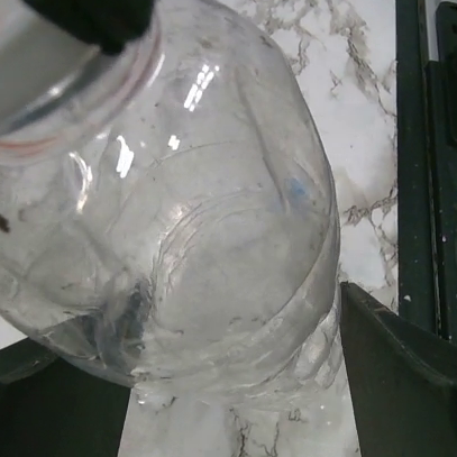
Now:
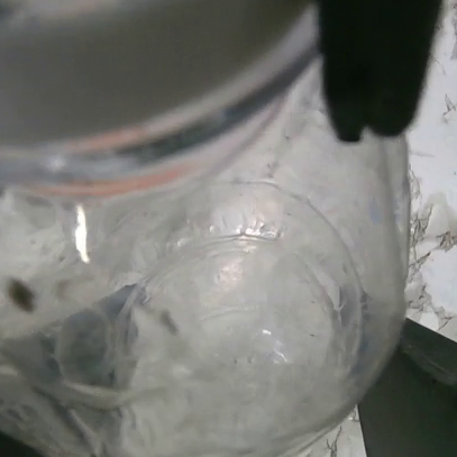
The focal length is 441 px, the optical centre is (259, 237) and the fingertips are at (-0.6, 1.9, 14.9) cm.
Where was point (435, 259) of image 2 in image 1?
[345, 236]
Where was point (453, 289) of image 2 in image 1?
[368, 262]
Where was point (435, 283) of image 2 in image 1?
[349, 259]
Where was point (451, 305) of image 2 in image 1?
[369, 279]
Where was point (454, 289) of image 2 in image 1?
[369, 262]
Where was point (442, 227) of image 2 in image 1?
[348, 202]
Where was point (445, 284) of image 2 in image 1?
[359, 259]
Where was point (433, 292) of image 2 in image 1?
[349, 269]
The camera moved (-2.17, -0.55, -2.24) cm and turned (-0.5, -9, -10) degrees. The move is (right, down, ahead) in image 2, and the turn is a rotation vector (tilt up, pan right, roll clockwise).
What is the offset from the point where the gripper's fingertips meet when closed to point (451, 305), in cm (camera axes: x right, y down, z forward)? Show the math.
In image 1: (369, 279)
Lens distortion: small, but the shift is too small to rely on once the turn is undone
Depth by eye ≈ 33.6 cm
Right of the camera ≈ 14.8 cm
Down from the camera ≈ 5.2 cm
Offset = (right, down, depth) − fingertips = (14.8, 5.2, 33.6) − (-0.6, 1.9, 14.9) = (15.4, 3.3, 18.7) cm
Would the fingertips close on that exact spot? no
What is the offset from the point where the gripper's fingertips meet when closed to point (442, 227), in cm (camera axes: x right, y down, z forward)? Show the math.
In image 1: (348, 202)
Lens distortion: small, but the shift is too small to rely on once the turn is undone
Depth by eye ≈ 36.4 cm
Right of the camera ≈ 15.3 cm
Down from the camera ≈ -0.9 cm
Offset = (right, down, depth) − fingertips = (15.3, -0.9, 36.4) − (-0.6, 1.9, 14.9) = (15.9, -2.8, 21.5) cm
Would the fingertips close on that exact spot? no
